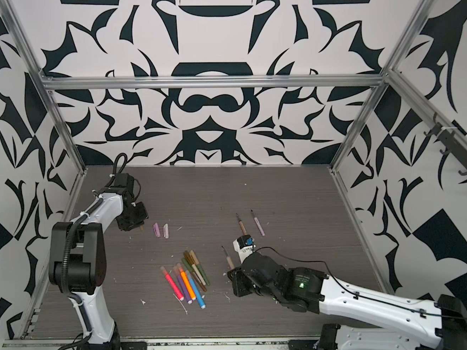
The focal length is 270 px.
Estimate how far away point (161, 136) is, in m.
1.156
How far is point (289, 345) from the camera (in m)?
0.765
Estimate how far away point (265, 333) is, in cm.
79.6
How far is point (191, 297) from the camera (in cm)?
85.1
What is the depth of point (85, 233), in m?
0.517
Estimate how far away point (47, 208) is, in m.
1.018
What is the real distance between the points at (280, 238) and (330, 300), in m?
0.504
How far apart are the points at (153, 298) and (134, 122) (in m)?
0.685
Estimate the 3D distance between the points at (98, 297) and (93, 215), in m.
0.170
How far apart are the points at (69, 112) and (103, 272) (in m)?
0.759
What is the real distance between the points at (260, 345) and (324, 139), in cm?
86.8
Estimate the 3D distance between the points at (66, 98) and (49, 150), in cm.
20.7
